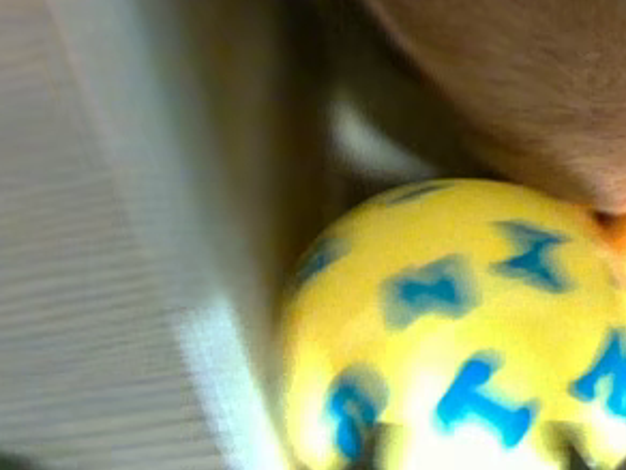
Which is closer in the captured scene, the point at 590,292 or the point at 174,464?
the point at 590,292

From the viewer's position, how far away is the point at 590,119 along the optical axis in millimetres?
103

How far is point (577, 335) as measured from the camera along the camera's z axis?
9.6 cm

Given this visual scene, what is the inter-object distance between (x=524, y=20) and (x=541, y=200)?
3.0cm

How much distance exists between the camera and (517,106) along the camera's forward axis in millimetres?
108

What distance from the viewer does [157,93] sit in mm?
103

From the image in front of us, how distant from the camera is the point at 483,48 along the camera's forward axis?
105 millimetres

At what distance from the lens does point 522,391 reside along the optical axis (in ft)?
0.30

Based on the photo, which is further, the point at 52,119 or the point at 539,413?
the point at 52,119

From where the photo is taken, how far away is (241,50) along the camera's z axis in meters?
0.14

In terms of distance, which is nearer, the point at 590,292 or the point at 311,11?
the point at 590,292

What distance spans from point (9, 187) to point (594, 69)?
0.591ft

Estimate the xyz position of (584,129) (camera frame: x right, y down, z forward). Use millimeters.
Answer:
(43, -17, 104)

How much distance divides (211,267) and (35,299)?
0.15 meters

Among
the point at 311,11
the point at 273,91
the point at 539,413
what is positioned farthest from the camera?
the point at 311,11

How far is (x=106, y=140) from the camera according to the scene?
0.695 feet

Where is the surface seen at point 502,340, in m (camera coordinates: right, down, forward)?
(0.026, 0.015, 0.094)

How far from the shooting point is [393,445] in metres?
0.09

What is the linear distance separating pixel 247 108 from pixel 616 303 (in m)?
0.07

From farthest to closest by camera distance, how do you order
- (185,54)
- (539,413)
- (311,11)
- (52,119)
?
1. (52,119)
2. (311,11)
3. (185,54)
4. (539,413)

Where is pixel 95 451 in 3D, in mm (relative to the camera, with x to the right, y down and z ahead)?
(-73, 75, 264)

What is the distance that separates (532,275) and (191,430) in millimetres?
180

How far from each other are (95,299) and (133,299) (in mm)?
12
